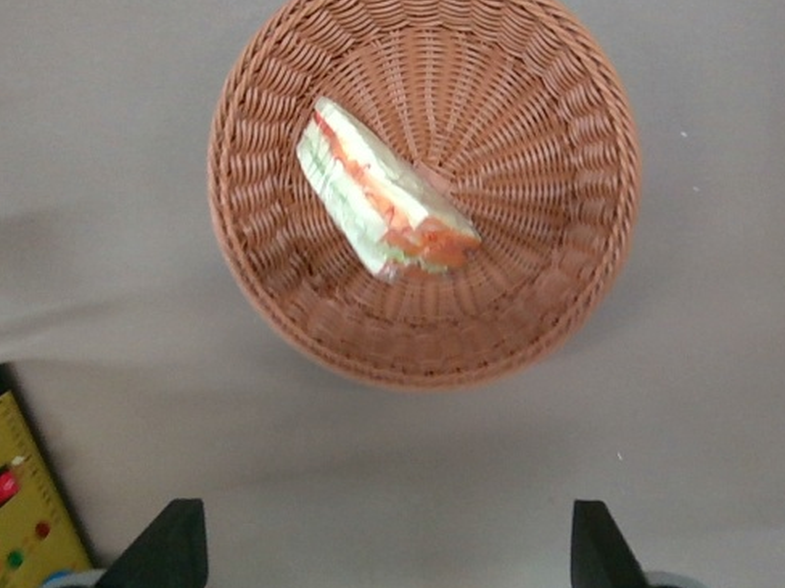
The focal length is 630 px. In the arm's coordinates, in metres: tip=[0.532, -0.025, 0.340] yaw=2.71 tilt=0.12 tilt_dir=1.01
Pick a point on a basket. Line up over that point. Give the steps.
Basket: pixel (444, 52)
Going straight down, the gripper lands at: (428, 254)
Error right in the image ≈ 0.015 m
Error up in the image ≈ 0.148 m
Image right, in the arm's axes = (cos(yaw), sin(yaw)) = (cos(2.71), sin(2.71)) = (-0.908, 0.418)
Image up, in the arm's axes = (-sin(yaw), cos(yaw)) = (-0.418, -0.908)
Move = error right × image right + error up × image up = 0.015 × (-0.908, 0.418) + 0.148 × (-0.418, -0.908) = (-0.075, -0.128) m
Goal = tip + move = (0.532, -0.025) + (-0.075, -0.128) = (0.457, -0.153) m
Distance to move = √((-0.075)² + (-0.128)²) = 0.148 m
Lined up already (within 0.02 m)? 0.148 ≥ 0.02, so no
